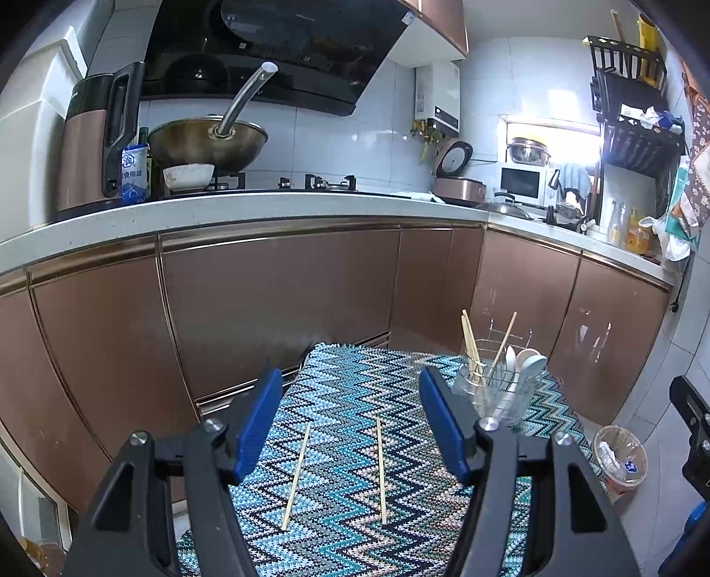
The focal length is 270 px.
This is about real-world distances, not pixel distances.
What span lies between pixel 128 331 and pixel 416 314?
80.7cm

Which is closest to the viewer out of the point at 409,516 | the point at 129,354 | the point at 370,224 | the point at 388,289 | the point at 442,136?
the point at 409,516

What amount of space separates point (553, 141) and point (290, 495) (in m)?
2.00

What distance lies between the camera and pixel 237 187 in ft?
2.22

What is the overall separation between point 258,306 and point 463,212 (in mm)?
766

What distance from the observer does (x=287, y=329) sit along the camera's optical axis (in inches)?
22.17

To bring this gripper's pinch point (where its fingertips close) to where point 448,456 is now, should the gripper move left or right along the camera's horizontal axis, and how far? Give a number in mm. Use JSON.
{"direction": "right", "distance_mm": 33}

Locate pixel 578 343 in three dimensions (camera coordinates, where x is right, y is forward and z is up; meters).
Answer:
(0.930, 0.818, -0.184)

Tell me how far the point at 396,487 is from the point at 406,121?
1.65 metres

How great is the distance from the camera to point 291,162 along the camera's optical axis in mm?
1005

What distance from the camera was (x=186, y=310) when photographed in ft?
1.32

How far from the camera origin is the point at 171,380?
16.04 inches

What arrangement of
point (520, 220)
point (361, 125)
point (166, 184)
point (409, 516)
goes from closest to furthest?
point (409, 516) < point (166, 184) < point (520, 220) < point (361, 125)

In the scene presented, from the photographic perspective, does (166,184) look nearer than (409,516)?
No

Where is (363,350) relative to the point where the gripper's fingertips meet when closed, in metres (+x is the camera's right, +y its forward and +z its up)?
(0.028, 0.487, -0.085)

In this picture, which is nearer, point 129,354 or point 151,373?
point 129,354

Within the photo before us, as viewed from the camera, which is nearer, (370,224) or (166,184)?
(166,184)

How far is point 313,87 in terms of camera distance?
81.9 centimetres

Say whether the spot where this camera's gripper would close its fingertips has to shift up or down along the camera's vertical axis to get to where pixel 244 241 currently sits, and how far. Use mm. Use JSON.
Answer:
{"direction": "up", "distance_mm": 133}

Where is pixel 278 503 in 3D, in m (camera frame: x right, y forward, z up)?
(-0.092, 0.265, -0.259)

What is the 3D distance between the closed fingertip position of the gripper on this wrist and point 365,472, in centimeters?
28.5

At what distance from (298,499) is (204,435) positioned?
298mm

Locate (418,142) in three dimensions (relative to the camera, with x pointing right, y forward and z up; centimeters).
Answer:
(40.5, 141.6, 94.1)

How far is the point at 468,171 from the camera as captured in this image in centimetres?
155.1

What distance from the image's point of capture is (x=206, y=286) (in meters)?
0.41

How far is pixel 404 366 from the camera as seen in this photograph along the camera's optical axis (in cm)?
56.6

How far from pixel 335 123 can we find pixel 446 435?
1.29m
